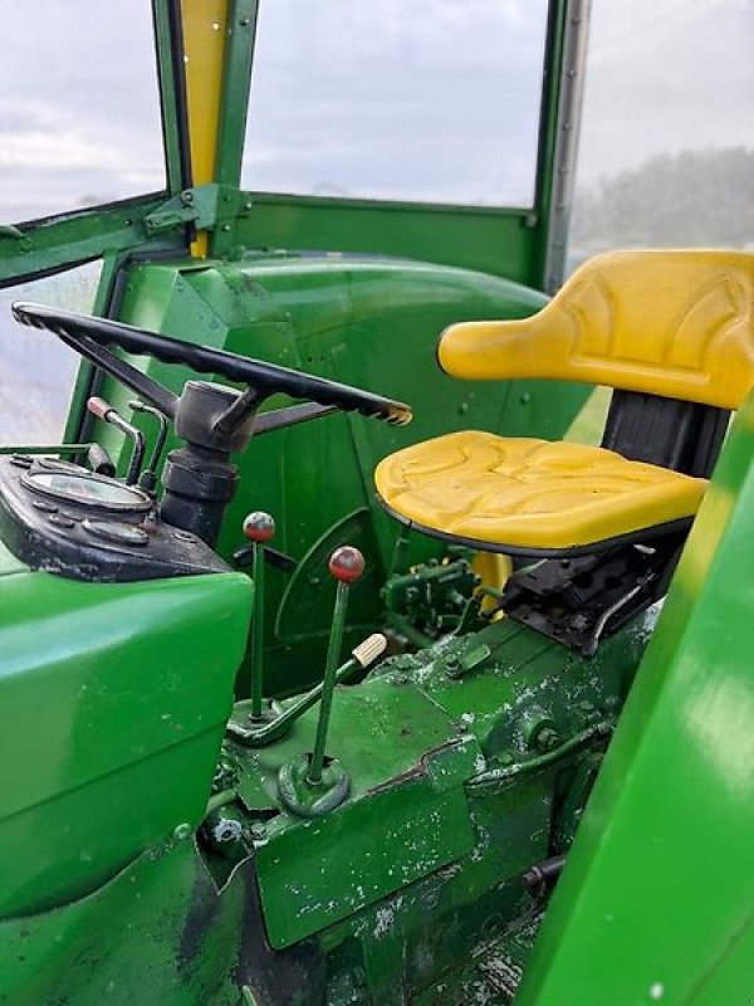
<question>Which is the more distant of the control lever at pixel (313, 768) and the yellow seat cushion at pixel (530, 491)? Answer in a sentence.</question>
<answer>Between the control lever at pixel (313, 768) and the yellow seat cushion at pixel (530, 491), the greater distance from the camera belongs to the yellow seat cushion.</answer>
<question>Actual length of the black steering wheel at pixel (197, 360), please. (Unit: cm) No need to be exact. Answer in a sentence.</question>
<answer>The estimated length of the black steering wheel at pixel (197, 360) is 41 centimetres.</answer>
<question>The control lever at pixel (313, 768) length in cm? No need to be exact. Answer in a sentence.</question>
<answer>The longest side of the control lever at pixel (313, 768) is approximately 32 centimetres.</answer>
<question>Need depth of the lever with red knob at pixel (344, 577) from the camera. (Unit: cm) No need to be exact. Answer in a sentence.</question>
<answer>From the look of it, the lever with red knob at pixel (344, 577) is 160 centimetres from the camera.</answer>
<question>From end to end, how long is the yellow seat cushion at pixel (530, 491) in cm? No need to be exact. Answer in a sentence.</question>
<answer>The true length of the yellow seat cushion at pixel (530, 491), not its pixel size, is 46 centimetres.</answer>
